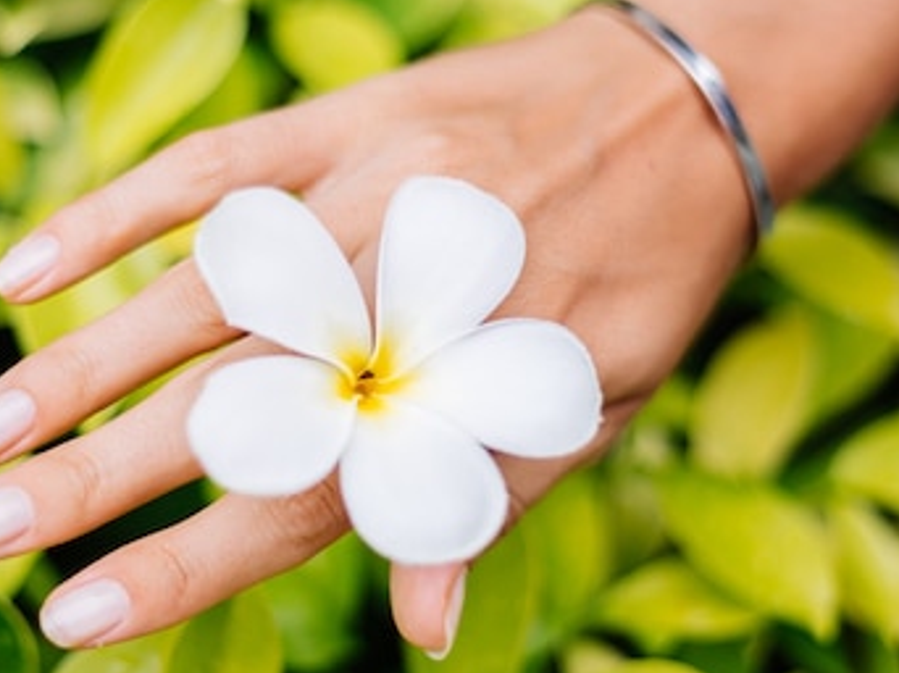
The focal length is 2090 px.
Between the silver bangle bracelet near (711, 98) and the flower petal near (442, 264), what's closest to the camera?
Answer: The flower petal.
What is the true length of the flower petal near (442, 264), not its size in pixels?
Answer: About 3.8 centimetres.
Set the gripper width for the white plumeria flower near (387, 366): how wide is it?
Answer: About 7.7 centimetres.
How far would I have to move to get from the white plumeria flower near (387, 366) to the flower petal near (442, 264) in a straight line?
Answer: About 2.2 centimetres.
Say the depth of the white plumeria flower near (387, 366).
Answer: About 40.2 centimetres.
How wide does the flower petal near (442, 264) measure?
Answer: About 2.6 centimetres.
